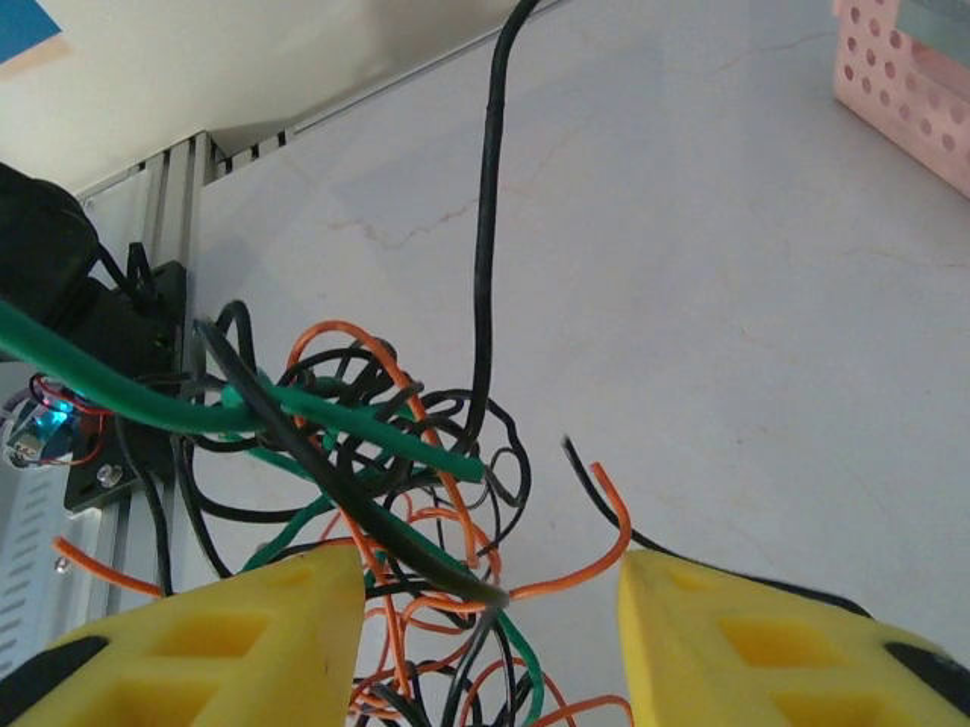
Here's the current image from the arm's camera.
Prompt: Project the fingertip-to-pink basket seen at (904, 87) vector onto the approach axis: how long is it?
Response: Around 24.0 centimeters

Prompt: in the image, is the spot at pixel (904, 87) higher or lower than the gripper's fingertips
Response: Higher

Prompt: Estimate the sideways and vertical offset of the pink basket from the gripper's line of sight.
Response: Right by 19.5 centimeters, then up by 6.4 centimeters

